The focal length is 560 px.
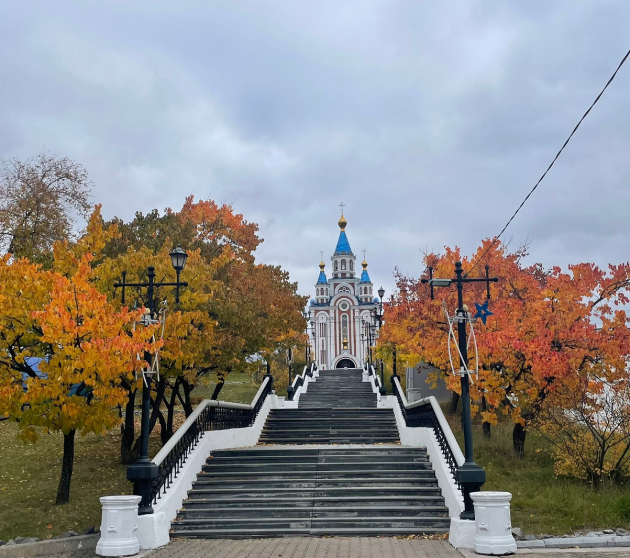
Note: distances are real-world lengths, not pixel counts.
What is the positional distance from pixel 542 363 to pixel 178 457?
328 inches

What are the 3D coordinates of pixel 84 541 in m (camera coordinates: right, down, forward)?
(-3.95, 4.50, 9.69)

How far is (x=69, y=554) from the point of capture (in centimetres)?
931

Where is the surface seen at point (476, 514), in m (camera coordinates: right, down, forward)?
(2.54, 3.70, 8.86)

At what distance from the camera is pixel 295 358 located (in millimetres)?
48375

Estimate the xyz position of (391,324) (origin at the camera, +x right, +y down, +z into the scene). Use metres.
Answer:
(3.11, 1.88, 23.06)

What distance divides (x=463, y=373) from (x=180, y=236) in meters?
8.91

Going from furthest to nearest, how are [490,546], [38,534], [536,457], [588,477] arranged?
[536,457], [588,477], [38,534], [490,546]

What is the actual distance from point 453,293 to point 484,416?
476 cm

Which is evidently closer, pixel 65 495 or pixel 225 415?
pixel 65 495

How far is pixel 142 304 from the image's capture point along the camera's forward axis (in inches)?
518

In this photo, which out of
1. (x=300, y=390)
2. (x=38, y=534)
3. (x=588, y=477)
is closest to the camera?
(x=38, y=534)

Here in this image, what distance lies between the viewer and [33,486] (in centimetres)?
1350

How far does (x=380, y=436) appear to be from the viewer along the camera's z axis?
16.4 m

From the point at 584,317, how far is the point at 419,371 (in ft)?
38.2

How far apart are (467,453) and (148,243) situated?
9949 millimetres

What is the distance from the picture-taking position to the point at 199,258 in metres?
13.8

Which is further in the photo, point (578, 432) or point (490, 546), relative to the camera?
point (578, 432)

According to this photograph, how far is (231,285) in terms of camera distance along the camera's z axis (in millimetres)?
16125

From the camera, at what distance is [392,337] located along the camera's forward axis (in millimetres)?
23500

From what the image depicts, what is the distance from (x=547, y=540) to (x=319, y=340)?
65.2m

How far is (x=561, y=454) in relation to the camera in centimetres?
1255

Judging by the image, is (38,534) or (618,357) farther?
(618,357)
